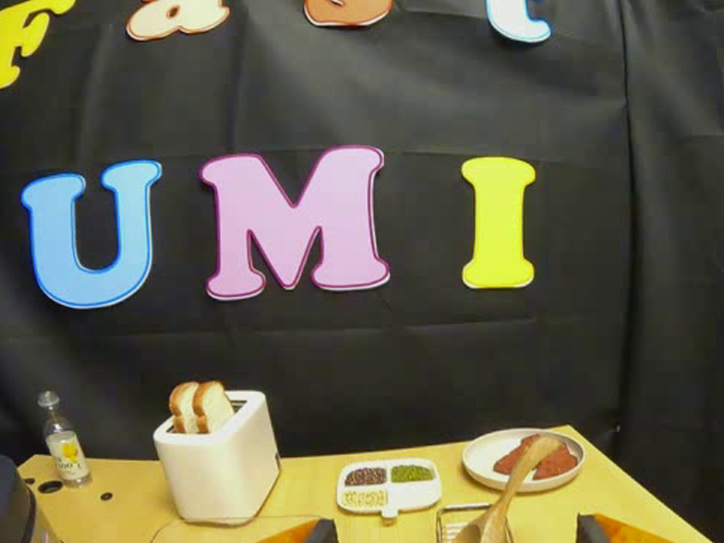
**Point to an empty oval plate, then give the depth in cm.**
The camera can't see the empty oval plate from here.

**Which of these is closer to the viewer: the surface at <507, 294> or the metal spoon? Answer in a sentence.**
There isn't a metal spoon in this view.

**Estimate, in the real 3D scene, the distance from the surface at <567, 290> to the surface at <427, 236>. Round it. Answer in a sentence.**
The distance separating the surface at <567, 290> and the surface at <427, 236> is roughly 37 cm.

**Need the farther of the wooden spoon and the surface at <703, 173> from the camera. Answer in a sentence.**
Checking the wooden spoon against the surface at <703, 173>, the farther from the camera turns out to be the surface at <703, 173>.

